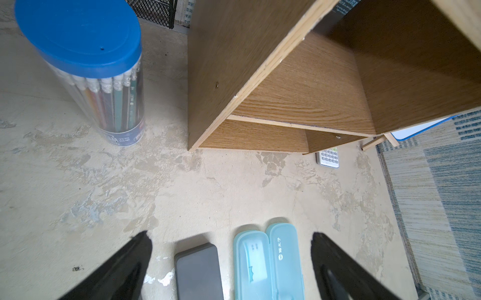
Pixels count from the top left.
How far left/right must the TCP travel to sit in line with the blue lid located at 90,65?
0.095 m left, more or less.

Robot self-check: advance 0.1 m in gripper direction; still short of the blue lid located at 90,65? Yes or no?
no

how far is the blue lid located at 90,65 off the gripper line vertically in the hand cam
Move 0.082 m up.

